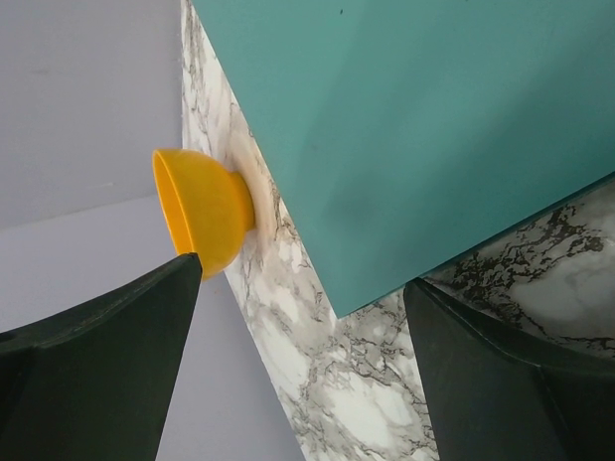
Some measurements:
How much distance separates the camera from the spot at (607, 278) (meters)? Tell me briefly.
The spot at (607, 278) has a depth from the camera of 0.095 meters.
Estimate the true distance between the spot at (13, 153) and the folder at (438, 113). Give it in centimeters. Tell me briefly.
The estimated distance from the folder at (438, 113) to the spot at (13, 153) is 43.6 centimeters.
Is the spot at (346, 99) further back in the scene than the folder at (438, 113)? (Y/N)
Y
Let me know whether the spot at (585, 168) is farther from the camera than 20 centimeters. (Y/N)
N
